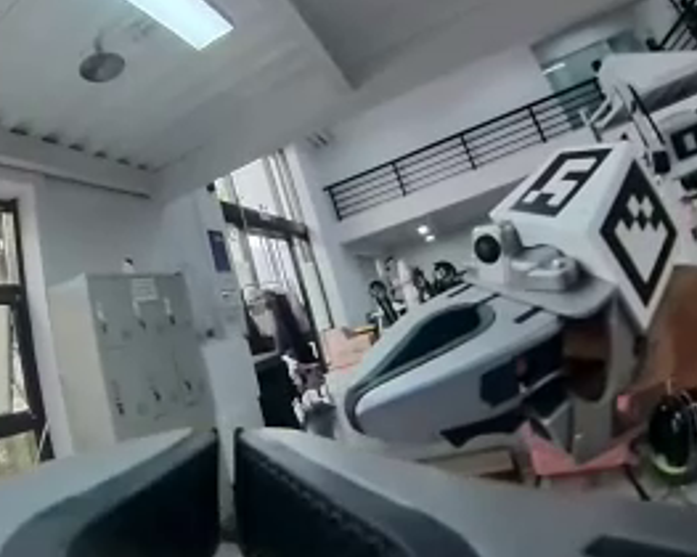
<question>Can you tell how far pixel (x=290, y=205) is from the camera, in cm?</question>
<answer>639.3</answer>
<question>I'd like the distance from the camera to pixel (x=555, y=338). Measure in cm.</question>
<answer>19.4</answer>
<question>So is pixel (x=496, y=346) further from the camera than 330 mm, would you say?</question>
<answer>No</answer>
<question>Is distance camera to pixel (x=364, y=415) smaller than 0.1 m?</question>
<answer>No</answer>
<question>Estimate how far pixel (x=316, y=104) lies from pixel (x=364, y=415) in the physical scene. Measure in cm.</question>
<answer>280.2</answer>
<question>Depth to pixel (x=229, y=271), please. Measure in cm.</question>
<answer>409.1</answer>
